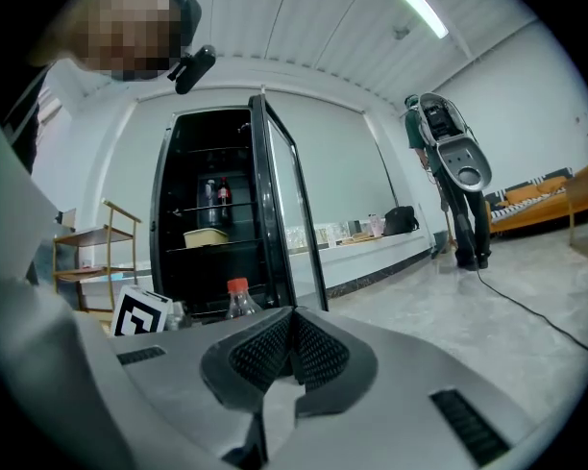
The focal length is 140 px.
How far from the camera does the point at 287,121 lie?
4.683 feet

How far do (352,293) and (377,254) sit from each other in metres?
0.445

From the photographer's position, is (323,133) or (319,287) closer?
(319,287)

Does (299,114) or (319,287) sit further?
(299,114)

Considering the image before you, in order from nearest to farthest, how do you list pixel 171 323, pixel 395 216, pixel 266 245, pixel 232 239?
1. pixel 171 323
2. pixel 266 245
3. pixel 232 239
4. pixel 395 216

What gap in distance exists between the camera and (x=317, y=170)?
142.4cm

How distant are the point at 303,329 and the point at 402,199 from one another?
92.11 inches

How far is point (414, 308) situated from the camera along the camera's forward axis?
1.907ft

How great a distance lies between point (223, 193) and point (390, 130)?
2.740m

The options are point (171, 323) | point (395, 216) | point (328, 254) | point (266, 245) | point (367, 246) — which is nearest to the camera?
point (171, 323)

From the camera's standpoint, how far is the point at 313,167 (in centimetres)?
141.6

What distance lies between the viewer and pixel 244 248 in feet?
2.249

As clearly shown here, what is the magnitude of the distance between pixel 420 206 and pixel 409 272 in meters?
1.124

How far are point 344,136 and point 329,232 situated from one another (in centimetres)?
137.6

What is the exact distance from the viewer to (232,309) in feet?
0.594

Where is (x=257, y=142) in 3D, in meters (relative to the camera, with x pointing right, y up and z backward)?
(-0.119, 0.296, -0.412)

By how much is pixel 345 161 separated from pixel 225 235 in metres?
1.648

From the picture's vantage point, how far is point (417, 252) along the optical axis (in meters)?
1.458

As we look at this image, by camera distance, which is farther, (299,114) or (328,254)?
(299,114)

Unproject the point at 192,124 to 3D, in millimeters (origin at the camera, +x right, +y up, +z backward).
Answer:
(-442, 478, -461)

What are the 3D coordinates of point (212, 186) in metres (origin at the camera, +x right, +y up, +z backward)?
(-0.410, 0.241, -0.657)

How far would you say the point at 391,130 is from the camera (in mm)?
1836

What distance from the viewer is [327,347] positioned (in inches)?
2.76
